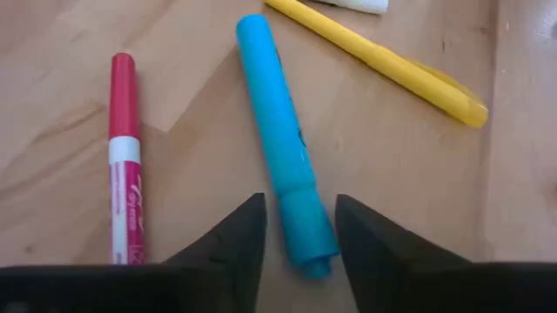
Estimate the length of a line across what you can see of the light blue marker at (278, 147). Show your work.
Physical size ≈ 1.5 cm
Opposite edges: (264, 152), (304, 141)
Size in the image = sqrt((304 - 264)^2 + (152 - 141)^2) = 41 px
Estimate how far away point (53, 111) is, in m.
0.12
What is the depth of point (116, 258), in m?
0.09
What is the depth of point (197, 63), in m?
0.14
